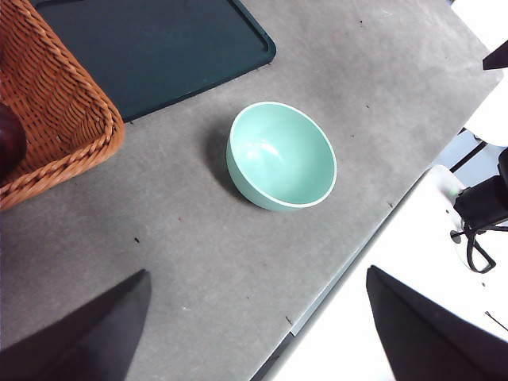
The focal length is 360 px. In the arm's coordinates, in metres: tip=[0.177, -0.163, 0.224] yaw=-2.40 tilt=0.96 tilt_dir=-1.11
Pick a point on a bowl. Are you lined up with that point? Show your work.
Bowl: at (279, 154)
Spot straight below the gripper: (166, 355)
Gap right in the image: about 0.102 m
Gap up in the image: about 0.217 m
Image right, in the arm's axes = (cos(yaw), sin(yaw)) = (cos(-2.40), sin(-2.40)) = (-0.737, -0.675)
Image up, in the arm's axes = (-sin(yaw), cos(yaw)) = (0.675, -0.737)
Move = gap right * image right + gap up * image up = 0.102 * (-0.737, -0.675) + 0.217 * (0.675, -0.737) = (0.071, -0.229) m
Goal = tip + move = (0.177, -0.163) + (0.071, -0.229) = (0.248, -0.392) m
Length of the move = sqrt(0.071^2 + (-0.229)^2) = 0.240 m
Lined up (within 0.02 m)? 0.240 >= 0.02, so no
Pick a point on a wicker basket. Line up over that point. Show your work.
Wicker basket: at (73, 126)
Spot straight below the gripper: (166, 355)
Gap right in the image: about -0.106 m
Gap up in the image: about 0.167 m
Image right, in the arm's axes = (cos(yaw), sin(yaw)) = (cos(-2.40), sin(-2.40)) = (-0.737, -0.675)
Image up, in the arm's axes = (-sin(yaw), cos(yaw)) = (0.675, -0.737)
Move = gap right * image right + gap up * image up = -0.106 * (-0.737, -0.675) + 0.167 * (0.675, -0.737) = (0.191, -0.052) m
Goal = tip + move = (0.177, -0.163) + (0.191, -0.052) = (0.368, -0.215) m
Length of the move = sqrt(0.191^2 + (-0.052)^2) = 0.198 m
Lined up to begin with (within 0.02 m)? 0.198 >= 0.02, so no
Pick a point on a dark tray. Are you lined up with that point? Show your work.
Dark tray: at (154, 53)
Spot straight below the gripper: (166, 355)
Gap right in the image: about -0.056 m
Gap up in the image: about 0.306 m
Image right, in the arm's axes = (cos(yaw), sin(yaw)) = (cos(-2.40), sin(-2.40)) = (-0.737, -0.675)
Image up, in the arm's axes = (-sin(yaw), cos(yaw)) = (0.675, -0.737)
Move = gap right * image right + gap up * image up = -0.056 * (-0.737, -0.675) + 0.306 * (0.675, -0.737) = (0.248, -0.188) m
Goal = tip + move = (0.177, -0.163) + (0.248, -0.188) = (0.425, -0.351) m
Length of the move = sqrt(0.248^2 + (-0.188)^2) = 0.311 m
Lined up (within 0.02 m)? 0.311 >= 0.02, so no
